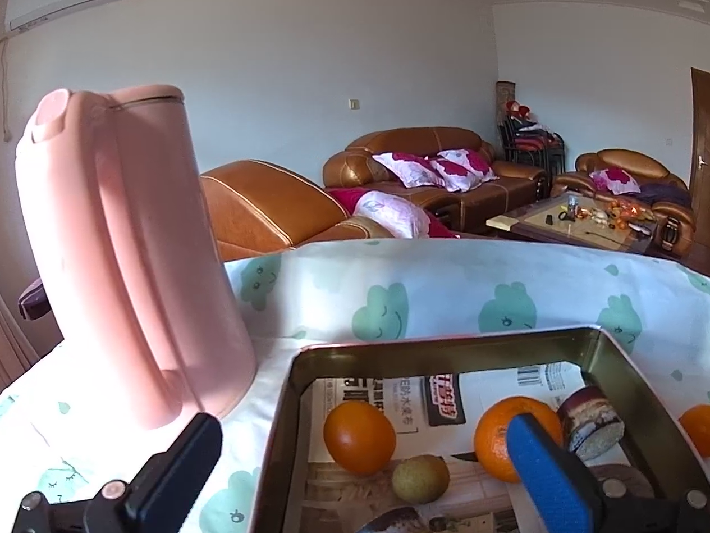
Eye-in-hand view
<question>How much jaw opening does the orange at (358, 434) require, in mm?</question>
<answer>About 38 mm.</answer>
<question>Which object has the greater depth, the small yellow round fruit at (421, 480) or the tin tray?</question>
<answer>The tin tray.</answer>
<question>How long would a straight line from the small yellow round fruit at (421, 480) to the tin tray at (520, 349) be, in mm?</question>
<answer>About 108 mm.</answer>
